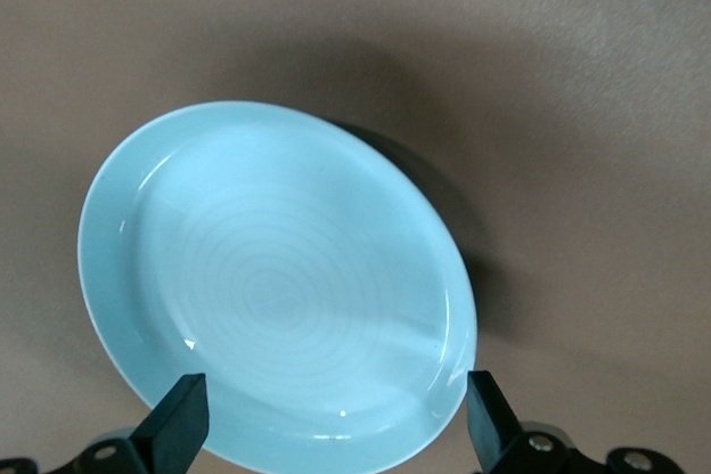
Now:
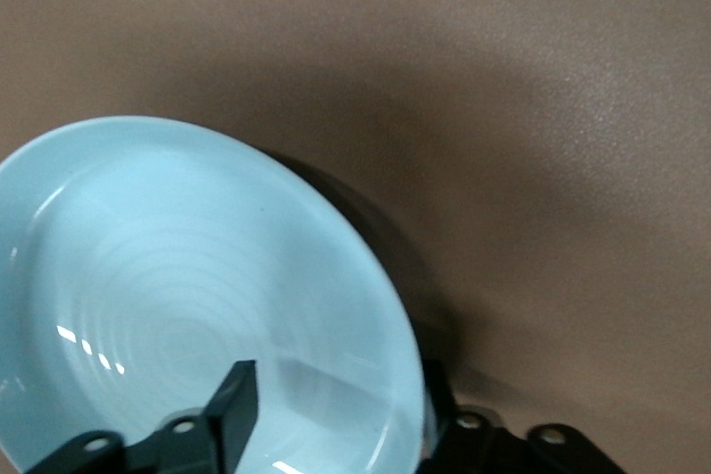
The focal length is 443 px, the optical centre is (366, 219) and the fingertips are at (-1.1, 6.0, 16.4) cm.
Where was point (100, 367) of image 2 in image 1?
[199, 317]
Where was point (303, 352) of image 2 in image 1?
[369, 291]
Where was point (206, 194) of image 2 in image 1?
[274, 161]
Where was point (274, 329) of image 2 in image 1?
[342, 272]
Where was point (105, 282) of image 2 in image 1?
[197, 244]
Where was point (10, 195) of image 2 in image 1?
[116, 179]
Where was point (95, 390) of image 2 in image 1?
[196, 336]
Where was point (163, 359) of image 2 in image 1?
[250, 305]
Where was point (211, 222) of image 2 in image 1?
[280, 185]
